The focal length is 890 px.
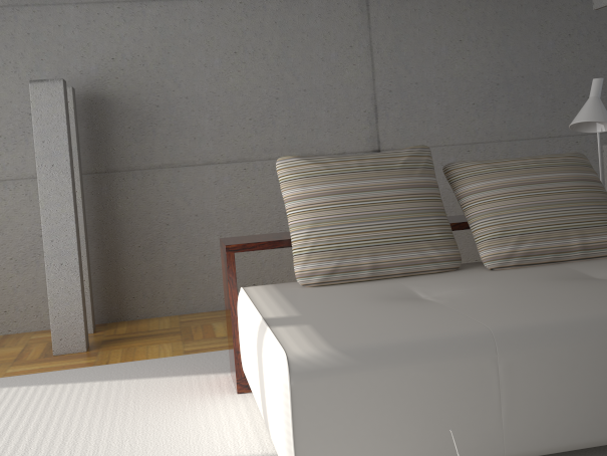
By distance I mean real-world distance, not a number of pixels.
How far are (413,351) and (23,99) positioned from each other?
4449 millimetres

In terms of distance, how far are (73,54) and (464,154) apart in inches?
119

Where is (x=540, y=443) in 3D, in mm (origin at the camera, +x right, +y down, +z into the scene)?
(765, 693, 2869)

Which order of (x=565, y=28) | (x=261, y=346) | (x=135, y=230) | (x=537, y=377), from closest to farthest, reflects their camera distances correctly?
(x=537, y=377), (x=261, y=346), (x=135, y=230), (x=565, y=28)

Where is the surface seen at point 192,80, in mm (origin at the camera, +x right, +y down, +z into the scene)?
(-819, -1084, 6536)

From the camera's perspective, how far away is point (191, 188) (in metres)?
6.59

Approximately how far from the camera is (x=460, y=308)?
3.23 metres

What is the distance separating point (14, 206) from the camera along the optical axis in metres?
6.41

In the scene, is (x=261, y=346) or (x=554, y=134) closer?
(x=261, y=346)

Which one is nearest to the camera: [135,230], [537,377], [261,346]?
[537,377]

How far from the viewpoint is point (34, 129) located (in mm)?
5472

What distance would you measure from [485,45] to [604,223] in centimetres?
308

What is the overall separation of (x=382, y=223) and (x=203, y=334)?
2135mm

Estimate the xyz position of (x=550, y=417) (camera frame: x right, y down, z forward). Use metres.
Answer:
(0.80, 0.61, 2.87)

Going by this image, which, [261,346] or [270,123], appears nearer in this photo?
[261,346]

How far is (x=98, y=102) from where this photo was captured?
644 centimetres

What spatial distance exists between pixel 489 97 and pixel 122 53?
2.82 m

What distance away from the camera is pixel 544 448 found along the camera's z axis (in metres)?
2.87

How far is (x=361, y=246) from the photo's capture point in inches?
159

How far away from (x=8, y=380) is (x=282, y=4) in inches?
130

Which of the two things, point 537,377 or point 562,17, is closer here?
point 537,377

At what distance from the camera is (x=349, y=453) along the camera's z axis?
9.08 feet

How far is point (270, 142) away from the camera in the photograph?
666cm
